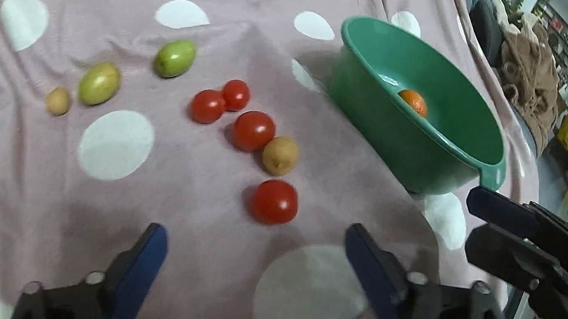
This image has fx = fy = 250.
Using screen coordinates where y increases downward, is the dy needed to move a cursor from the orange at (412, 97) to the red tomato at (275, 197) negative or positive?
positive
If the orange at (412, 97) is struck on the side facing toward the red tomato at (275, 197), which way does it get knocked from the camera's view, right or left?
right
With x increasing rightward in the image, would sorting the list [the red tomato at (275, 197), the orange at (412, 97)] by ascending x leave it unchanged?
yes
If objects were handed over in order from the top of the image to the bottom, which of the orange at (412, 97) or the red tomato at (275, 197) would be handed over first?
the orange
